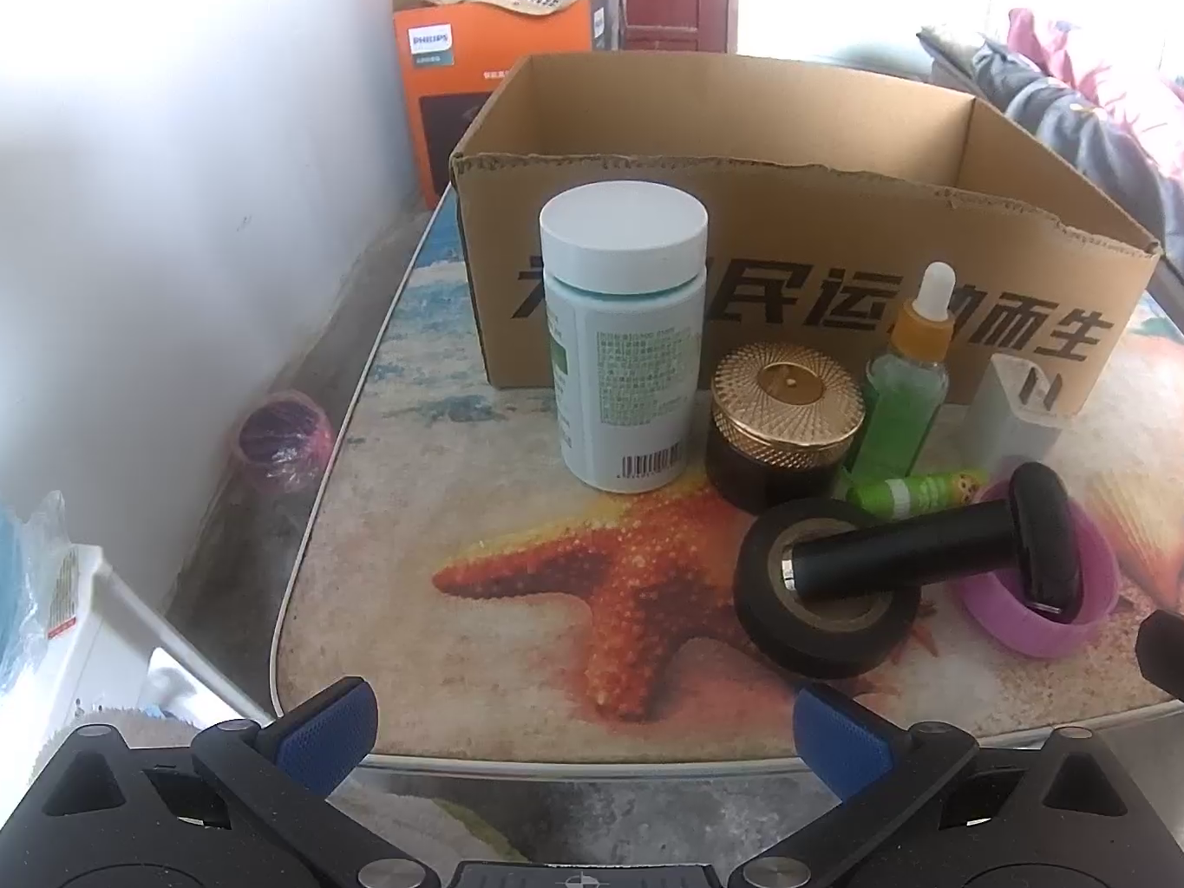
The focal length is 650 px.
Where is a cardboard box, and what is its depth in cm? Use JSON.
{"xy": [831, 179], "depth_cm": 18.3}
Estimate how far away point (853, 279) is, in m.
0.216
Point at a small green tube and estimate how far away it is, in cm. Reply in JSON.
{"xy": [908, 497], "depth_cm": 21.6}
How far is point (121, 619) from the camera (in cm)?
38.7
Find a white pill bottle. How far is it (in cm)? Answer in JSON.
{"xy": [624, 250], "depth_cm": 16.0}
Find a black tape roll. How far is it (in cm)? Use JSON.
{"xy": [845, 637], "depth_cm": 18.4}
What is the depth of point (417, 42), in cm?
99.2
